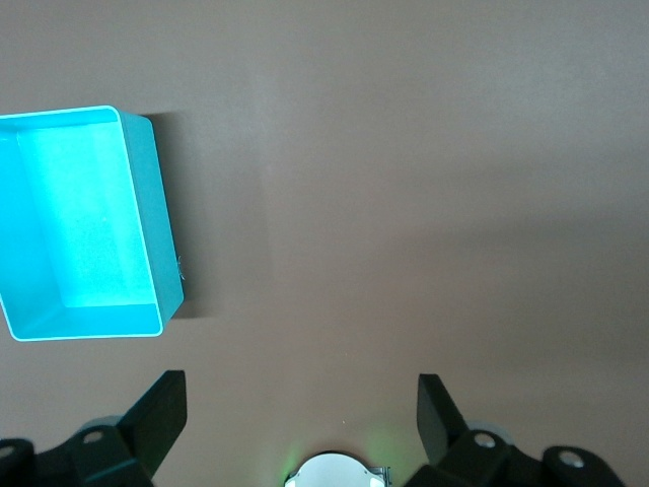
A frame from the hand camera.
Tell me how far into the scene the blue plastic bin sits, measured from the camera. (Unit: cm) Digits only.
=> 65.9
